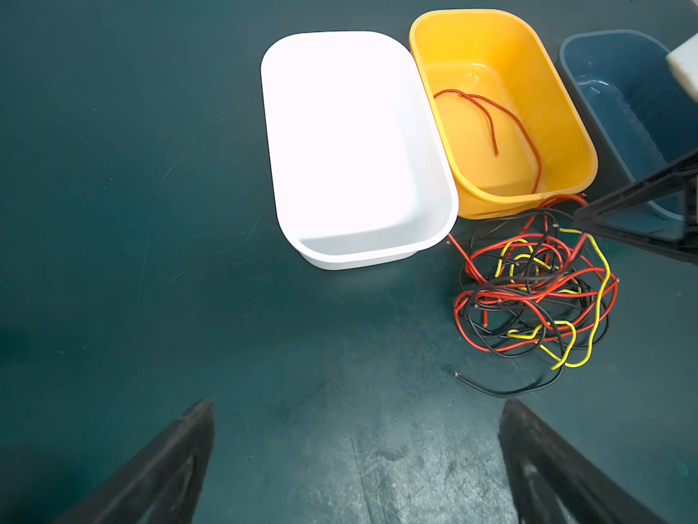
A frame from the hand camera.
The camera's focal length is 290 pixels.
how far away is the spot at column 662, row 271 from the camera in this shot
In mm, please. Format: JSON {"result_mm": 334}
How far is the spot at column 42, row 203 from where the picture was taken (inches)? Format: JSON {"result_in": 11.8}
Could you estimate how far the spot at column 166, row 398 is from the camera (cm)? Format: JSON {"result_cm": 25.9}
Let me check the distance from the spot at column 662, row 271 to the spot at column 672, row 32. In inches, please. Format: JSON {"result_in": 17.3}
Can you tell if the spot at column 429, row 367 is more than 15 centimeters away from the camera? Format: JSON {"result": true}
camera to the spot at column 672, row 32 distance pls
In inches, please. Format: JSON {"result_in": 18.6}
